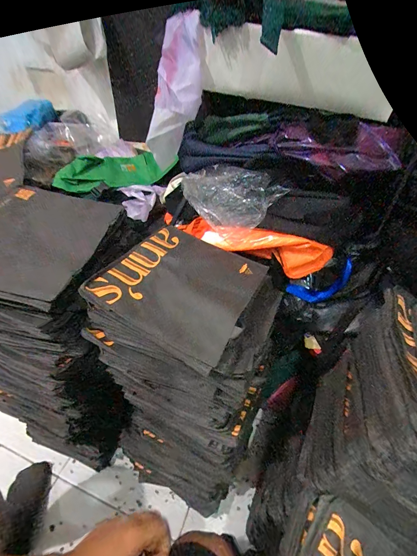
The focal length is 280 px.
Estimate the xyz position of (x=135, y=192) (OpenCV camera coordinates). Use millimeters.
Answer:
(-226, -267, 872)

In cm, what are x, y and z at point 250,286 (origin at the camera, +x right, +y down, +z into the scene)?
(8.7, 1.8, 58.6)

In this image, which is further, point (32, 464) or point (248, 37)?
point (32, 464)

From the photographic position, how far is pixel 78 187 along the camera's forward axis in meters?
0.90

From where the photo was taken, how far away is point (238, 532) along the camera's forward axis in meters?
0.80

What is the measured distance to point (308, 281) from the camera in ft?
2.42

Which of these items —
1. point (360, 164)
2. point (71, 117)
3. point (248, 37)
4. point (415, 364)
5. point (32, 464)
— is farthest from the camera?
point (71, 117)

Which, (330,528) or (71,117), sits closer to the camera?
(330,528)

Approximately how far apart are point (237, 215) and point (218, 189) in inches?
2.88

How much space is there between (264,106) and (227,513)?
1.08 m

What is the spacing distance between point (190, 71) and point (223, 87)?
0.265 ft

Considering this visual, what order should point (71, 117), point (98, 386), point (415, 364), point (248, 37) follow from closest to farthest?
point (415, 364) < point (248, 37) < point (98, 386) < point (71, 117)

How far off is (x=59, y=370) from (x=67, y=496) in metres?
0.56

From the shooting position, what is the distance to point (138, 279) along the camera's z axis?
552 mm

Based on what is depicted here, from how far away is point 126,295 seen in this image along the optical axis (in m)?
0.51

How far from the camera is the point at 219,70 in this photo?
594 mm

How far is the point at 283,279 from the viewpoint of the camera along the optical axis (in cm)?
73.1

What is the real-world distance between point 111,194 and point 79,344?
0.51 m

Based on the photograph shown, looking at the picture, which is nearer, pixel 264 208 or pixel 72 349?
pixel 72 349

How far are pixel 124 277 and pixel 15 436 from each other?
0.84 meters

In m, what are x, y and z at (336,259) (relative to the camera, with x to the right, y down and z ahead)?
(0.321, -0.046, 0.712)

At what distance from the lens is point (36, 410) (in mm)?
678

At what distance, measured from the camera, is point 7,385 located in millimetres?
685
